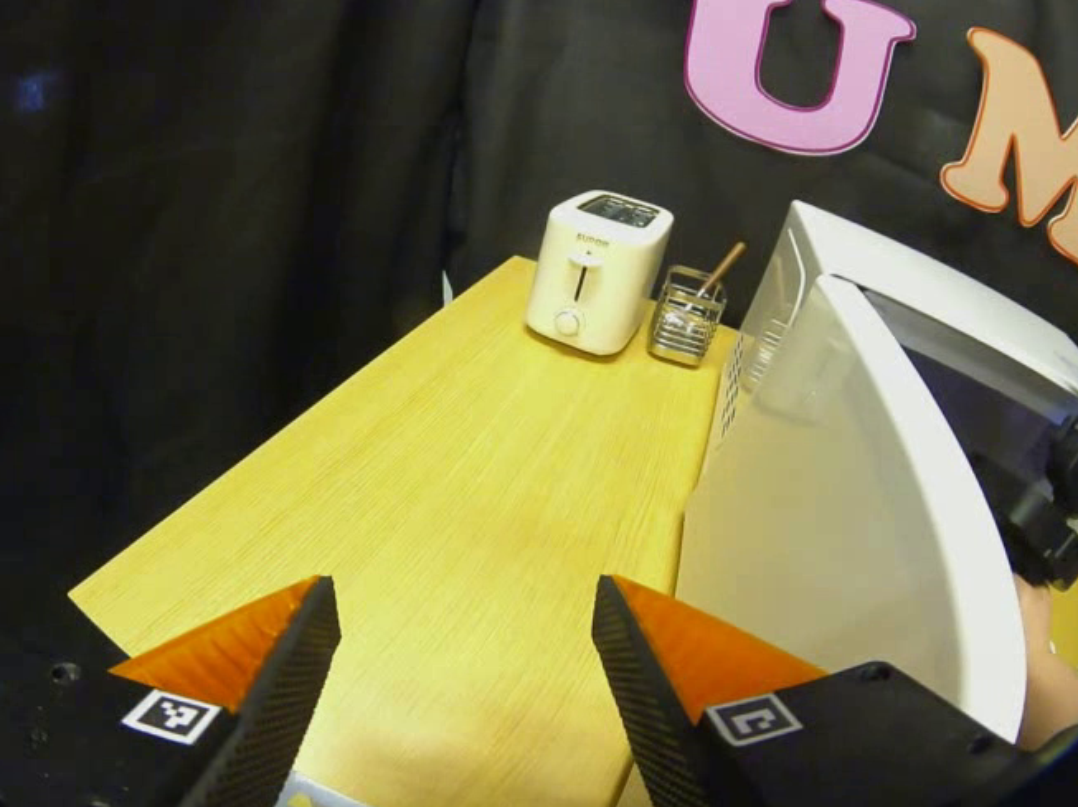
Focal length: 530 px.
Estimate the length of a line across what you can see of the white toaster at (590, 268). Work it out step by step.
True span ≈ 12.6 cm
Edges: (540, 253), (649, 287)
Apparent span = √((649 - 540)² + (287 - 253)²) = 114 px
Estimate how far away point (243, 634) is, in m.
0.099
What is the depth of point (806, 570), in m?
0.172
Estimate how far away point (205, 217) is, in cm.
44.7
